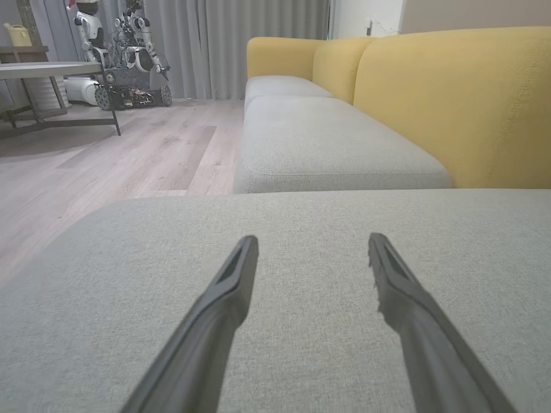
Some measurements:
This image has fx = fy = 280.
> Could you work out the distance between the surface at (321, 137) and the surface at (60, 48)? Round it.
Roughly 151 inches in a straight line.
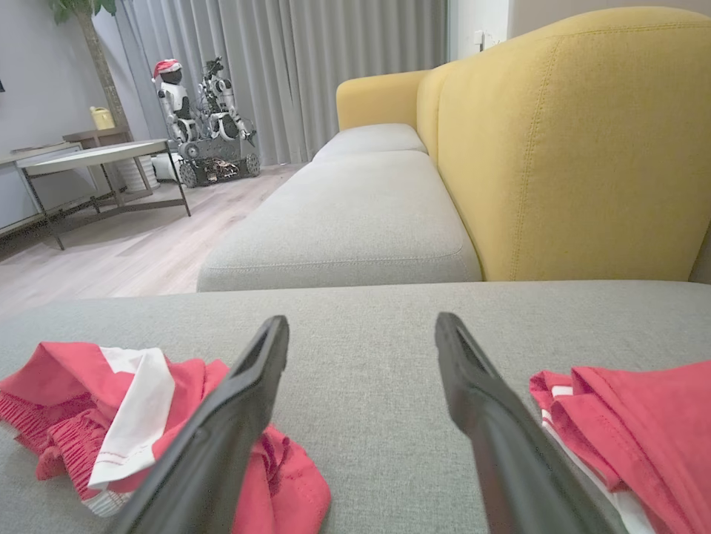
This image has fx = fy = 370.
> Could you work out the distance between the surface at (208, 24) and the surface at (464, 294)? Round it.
Roughly 159 inches in a straight line.
